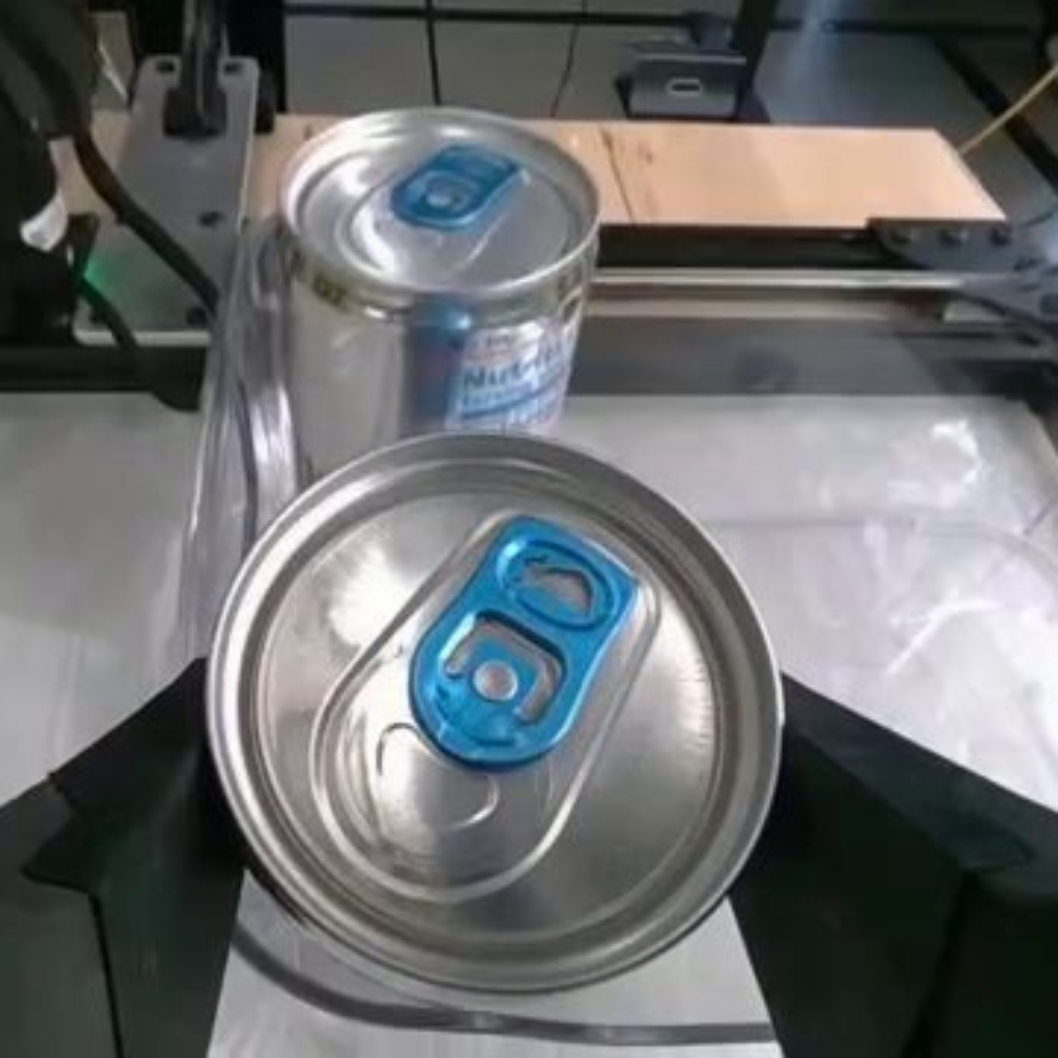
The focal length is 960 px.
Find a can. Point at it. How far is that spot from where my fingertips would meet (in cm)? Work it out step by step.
Where the fingertips would meet: pixel (481, 694), depth ≈ 10.9 cm
Can: pixel (498, 689), depth ≈ 9.0 cm
Forward = object depth - fingertip depth = 9.0 - 10.9 = -1.9 cm
Right of the fingertips ≈ 0.0 cm
Down from the fingertips ≈ -0.4 cm
Total distance = sqrt(forward^2 + right^2 + down^2) = sqrt((-1.9)^2 + 0.0^2 + (-0.4)^2) = 1.9 cm
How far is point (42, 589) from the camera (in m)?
0.28
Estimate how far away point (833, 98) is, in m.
2.34
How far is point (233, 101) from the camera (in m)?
0.40
